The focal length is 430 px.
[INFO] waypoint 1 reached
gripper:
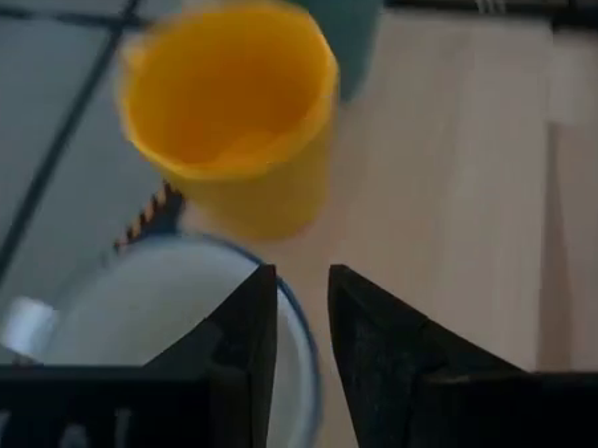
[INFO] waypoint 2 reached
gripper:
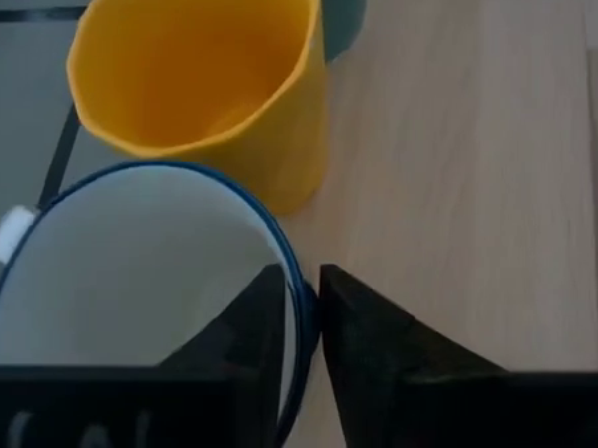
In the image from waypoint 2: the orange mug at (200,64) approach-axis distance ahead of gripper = 10 centimetres
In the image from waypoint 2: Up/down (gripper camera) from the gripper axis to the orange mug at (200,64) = up
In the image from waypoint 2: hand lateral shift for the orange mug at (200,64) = 4 centimetres left
